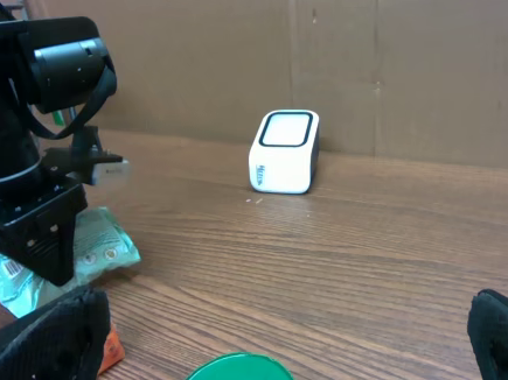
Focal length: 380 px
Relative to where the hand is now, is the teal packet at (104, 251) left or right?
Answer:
left
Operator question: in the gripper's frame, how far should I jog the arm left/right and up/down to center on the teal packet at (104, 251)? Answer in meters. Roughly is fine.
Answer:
0.18 meters to the left / 0.15 meters down
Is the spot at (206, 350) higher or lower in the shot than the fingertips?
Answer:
lower
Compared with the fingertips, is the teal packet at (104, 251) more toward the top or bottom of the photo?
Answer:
top
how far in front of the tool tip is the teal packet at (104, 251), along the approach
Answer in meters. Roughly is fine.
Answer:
0.22 meters
